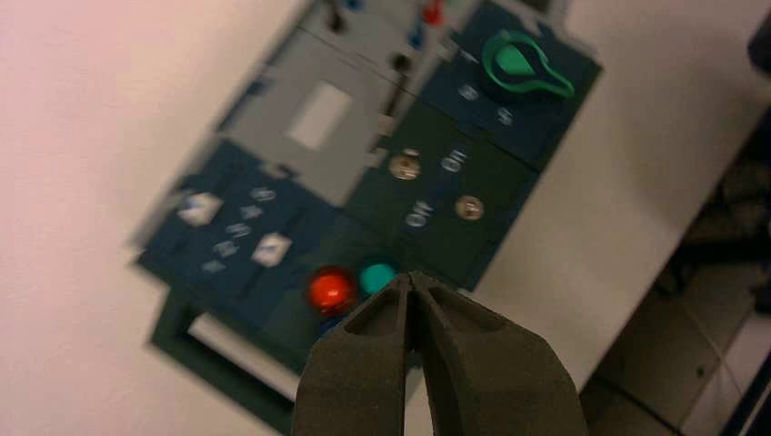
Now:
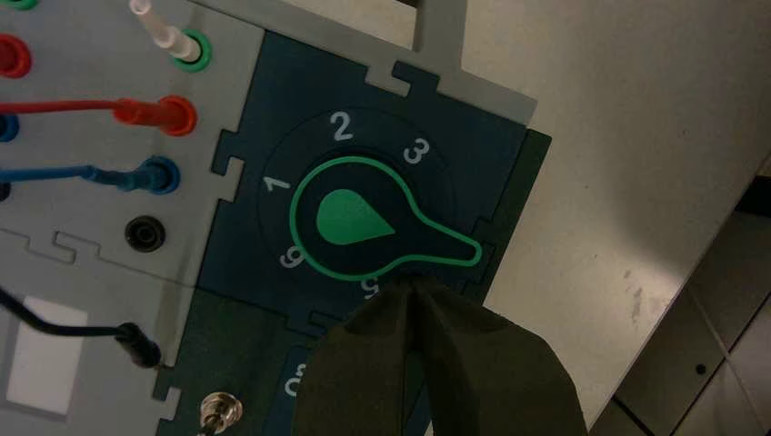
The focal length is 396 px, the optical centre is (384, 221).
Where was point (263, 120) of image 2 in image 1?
[471, 28]
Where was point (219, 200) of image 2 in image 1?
[443, 60]
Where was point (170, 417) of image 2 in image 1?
[377, 166]
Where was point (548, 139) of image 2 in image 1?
[601, 68]
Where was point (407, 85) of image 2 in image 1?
[540, 30]
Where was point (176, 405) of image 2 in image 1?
[382, 159]
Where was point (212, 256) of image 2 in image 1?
[428, 83]
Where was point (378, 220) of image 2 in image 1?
[527, 65]
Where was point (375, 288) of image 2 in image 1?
[507, 119]
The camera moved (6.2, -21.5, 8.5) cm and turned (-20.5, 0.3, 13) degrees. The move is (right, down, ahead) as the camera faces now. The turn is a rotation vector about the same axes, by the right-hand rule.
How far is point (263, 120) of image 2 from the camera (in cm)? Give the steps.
Same point in image 1: (471, 28)
Lens distortion: small
Corrected for the turn = (471, 28) rotated by (20.5, -0.3, -13) degrees = (416, -217)
Disparity in y = -217 − 120 = -337 px
Pixels from centre = -217 − 221 = -438 px
Depth = (focal length × move down − pixels from centre × move ahead) / disparity = (396 × (-21.5) − (-438) × 8.5) / (-337) = (-8514 − (-3723)) / (-337) = -4791 / (-337) = 14.2 cm
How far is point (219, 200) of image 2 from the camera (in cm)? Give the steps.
Same point in image 1: (443, 60)
Lens distortion: small
Corrected for the turn = (443, 60) rotated by (20.5, -0.3, -13) degrees = (390, -155)
Disparity in y = -155 − 200 = -355 px
Pixels from centre = -155 − 221 = -376 px
Depth = (focal length × move down − pixels from centre × move ahead) / disparity = (396 × (-21.5) − (-376) × 8.5) / (-355) = (-8514 − (-3196)) / (-355) = -5318 / (-355) = 15.0 cm
